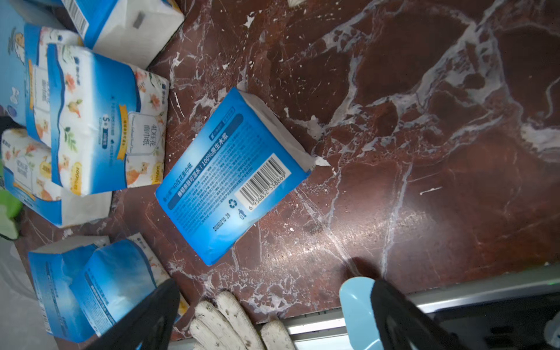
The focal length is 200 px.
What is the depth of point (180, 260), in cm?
29.7
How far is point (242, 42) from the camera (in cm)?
22.0
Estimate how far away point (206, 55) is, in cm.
23.7
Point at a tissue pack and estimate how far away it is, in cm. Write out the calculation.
Location: (243, 163)
Endpoints: (194, 139), (264, 214)
Span in the image = sqrt((264 - 194)^2 + (214 - 139)^2) = 103 px
True span ≈ 8.6 cm
Depth = focal length * true span / span in the image = 200 * 8.6 / 103 = 16.7 cm
